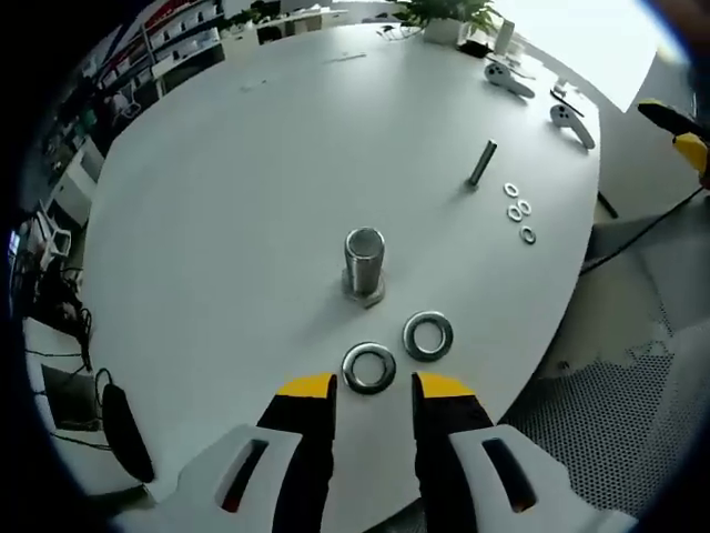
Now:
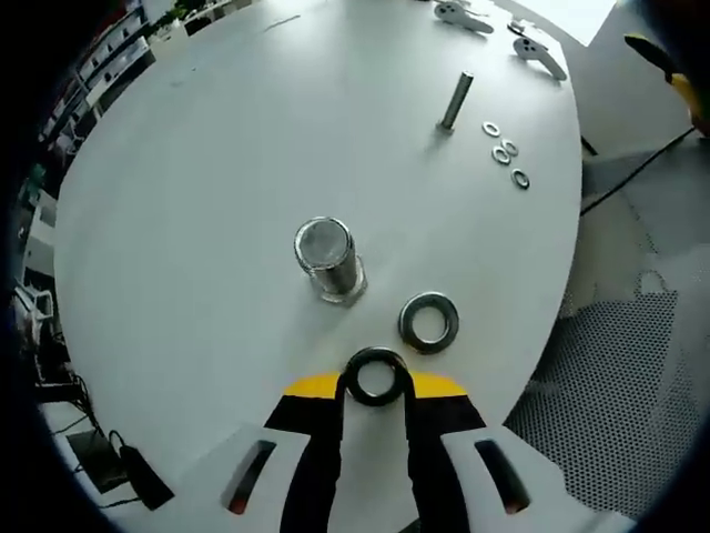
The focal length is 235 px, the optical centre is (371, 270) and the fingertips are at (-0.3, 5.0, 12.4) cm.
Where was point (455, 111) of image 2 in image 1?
[480, 172]
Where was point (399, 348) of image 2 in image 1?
[398, 352]
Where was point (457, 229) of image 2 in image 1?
[465, 267]
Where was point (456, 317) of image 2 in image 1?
[451, 336]
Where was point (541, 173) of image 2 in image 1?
[549, 232]
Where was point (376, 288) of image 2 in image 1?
[390, 298]
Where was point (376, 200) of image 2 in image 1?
[404, 231]
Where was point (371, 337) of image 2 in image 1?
[376, 337]
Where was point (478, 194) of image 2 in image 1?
[488, 243]
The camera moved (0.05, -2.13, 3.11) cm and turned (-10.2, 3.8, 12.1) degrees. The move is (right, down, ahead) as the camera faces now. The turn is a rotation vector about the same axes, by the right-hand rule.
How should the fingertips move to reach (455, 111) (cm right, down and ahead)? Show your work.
Match in image 1: (480, 172)
Lens distortion: too large to triangulate
Depth ≈ 14.3 cm
Right of the camera ≈ 6.5 cm
Down from the camera ≈ -12.3 cm
From the fingertips = (right, down, depth) − fingertips = (6.5, -12.3, 14.3) − (-0.3, 5.0, 12.4) = (6.8, -17.3, 1.9) cm
Between the fingers? no
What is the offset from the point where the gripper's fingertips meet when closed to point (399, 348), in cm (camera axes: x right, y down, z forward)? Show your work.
Match in image 1: (398, 352)
Lens distortion: small
Without the rotation = (398, 352) rotated by (10.2, -3.8, -12.1) degrees = (393, 302)
Disparity in y = 302 − 348 = -46 px
Pixels from centre = 302 − 270 = 32 px
Depth = (focal length × move down − pixels from centre × move ahead) ÷ disparity = (235 × (-2.13) − 32 × 3.11) ÷ (-46) = (-500.55 − 99.52) ÷ (-46) = -600.07 ÷ (-46) = 13.0 cm
Right of the camera ≈ 1.6 cm
Down from the camera ≈ 4.5 cm
From the fingertips = (right, down, depth) − fingertips = (1.6, 4.5, 13.0) − (-0.3, 5.0, 12.4) = (1.9, -0.5, 0.6) cm
Between the fingers? maybe
